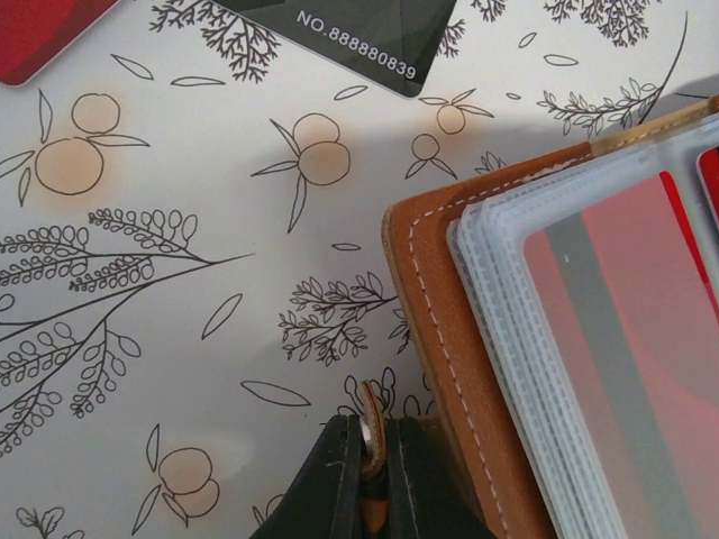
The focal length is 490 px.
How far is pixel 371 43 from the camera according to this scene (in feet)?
0.339

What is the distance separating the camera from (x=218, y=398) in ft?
0.307

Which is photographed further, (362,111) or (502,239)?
(362,111)

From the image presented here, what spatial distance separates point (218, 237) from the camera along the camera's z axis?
0.095m

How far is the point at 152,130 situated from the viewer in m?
0.093

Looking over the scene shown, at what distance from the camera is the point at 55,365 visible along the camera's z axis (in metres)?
0.087

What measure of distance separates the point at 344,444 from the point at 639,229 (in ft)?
0.220

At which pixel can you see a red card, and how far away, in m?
(1,34), 0.087 m

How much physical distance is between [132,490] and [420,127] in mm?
92

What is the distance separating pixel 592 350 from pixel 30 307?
9.8 centimetres

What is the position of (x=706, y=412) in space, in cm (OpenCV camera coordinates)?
(6.5, 2.7, 8.9)

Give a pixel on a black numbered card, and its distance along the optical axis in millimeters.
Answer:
(337, 27), 102 millimeters

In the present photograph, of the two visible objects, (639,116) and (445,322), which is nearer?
(445,322)

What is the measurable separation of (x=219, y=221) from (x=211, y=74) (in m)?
0.029

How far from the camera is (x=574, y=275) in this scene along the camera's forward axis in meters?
0.081

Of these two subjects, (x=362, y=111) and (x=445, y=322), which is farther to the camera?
(x=362, y=111)

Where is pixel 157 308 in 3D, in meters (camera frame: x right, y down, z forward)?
(-0.038, 0.007, 0.092)

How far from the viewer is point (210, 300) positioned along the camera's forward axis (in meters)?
0.094

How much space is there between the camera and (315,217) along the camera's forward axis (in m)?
0.099
